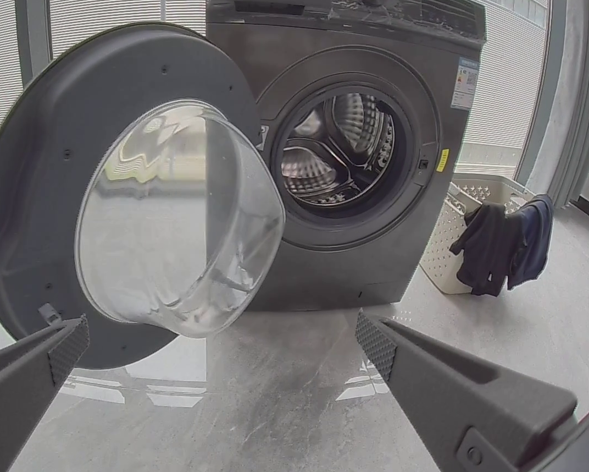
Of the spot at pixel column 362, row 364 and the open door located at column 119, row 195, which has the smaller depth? The closer one is the open door located at column 119, row 195.
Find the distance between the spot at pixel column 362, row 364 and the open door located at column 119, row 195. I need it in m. Roughly 0.723 m in a straight line.
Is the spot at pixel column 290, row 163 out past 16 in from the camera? yes
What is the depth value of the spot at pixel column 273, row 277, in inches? The spot at pixel column 273, row 277 sits about 29.3 in away.
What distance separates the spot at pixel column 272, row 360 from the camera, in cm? About 71.7 cm.
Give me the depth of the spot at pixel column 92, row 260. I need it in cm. 22.9 cm or so.
